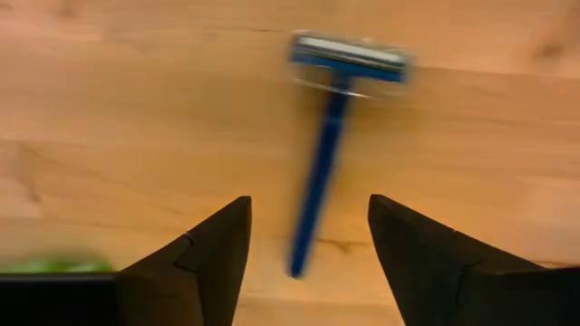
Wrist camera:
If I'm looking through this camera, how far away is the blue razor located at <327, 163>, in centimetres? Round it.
13

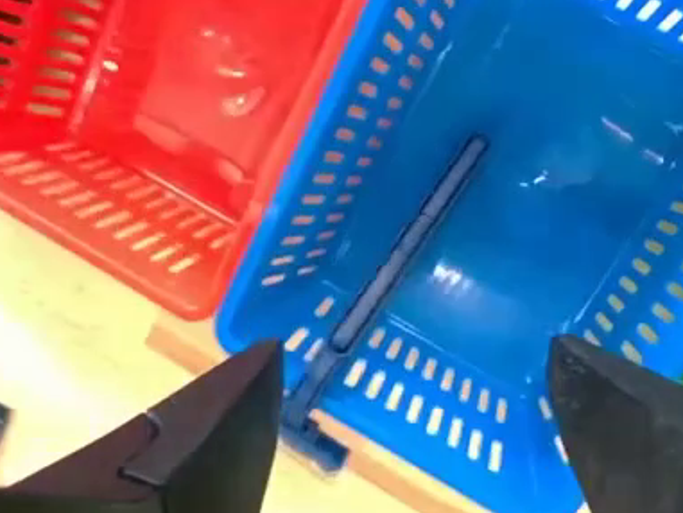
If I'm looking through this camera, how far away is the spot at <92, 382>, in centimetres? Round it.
25

